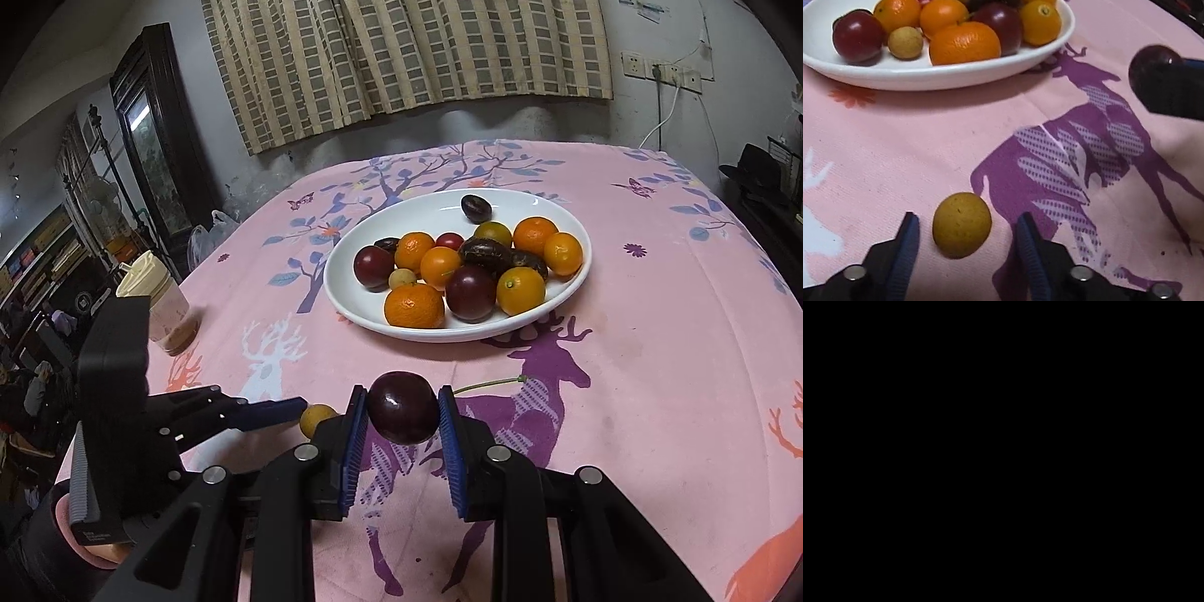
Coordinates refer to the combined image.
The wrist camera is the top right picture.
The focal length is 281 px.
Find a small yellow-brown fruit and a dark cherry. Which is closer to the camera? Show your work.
Small yellow-brown fruit: at (962, 225), depth ≈ 10.9 cm
Dark cherry: at (1151, 59), depth ≈ 8.0 cm
Comparison: 8.0 < 10.9
Answer: dark cherry
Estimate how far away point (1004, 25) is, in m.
0.181
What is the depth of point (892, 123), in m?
0.162
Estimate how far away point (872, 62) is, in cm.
19.4
